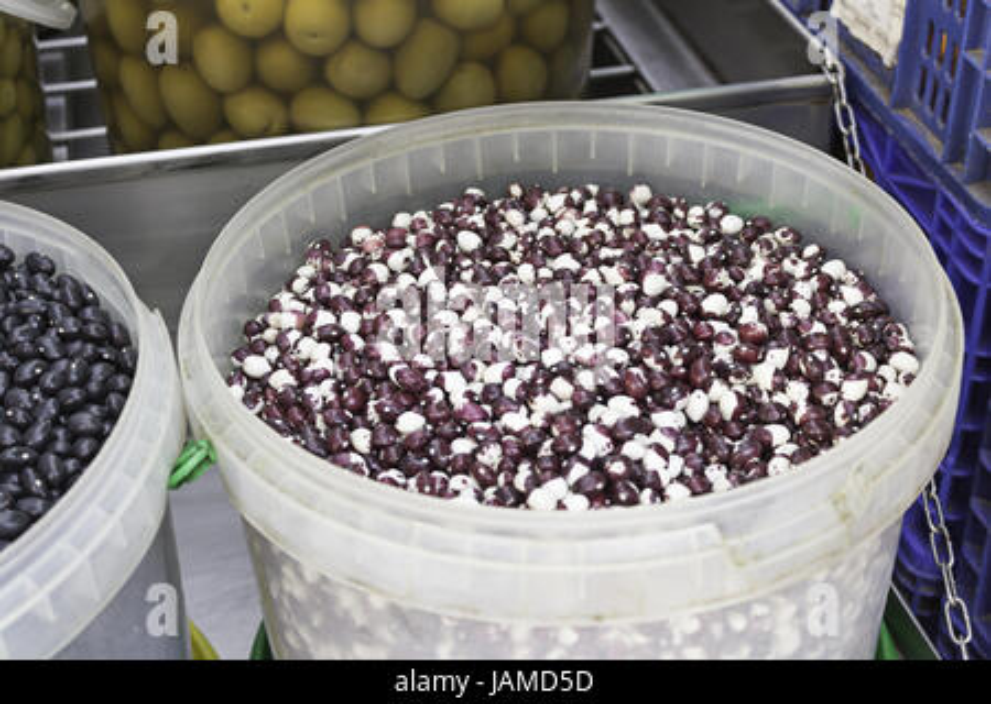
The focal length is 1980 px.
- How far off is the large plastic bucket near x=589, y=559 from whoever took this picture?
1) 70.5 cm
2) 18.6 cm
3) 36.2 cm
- 1) 70.5 cm
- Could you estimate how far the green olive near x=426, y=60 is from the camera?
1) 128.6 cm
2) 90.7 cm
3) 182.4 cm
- 2) 90.7 cm
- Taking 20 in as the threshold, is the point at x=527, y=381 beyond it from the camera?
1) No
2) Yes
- 2) Yes
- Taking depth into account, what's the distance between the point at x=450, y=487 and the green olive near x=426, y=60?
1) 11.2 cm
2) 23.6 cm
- 2) 23.6 cm
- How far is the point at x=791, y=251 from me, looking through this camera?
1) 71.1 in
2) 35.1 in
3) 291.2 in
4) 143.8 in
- 2) 35.1 in
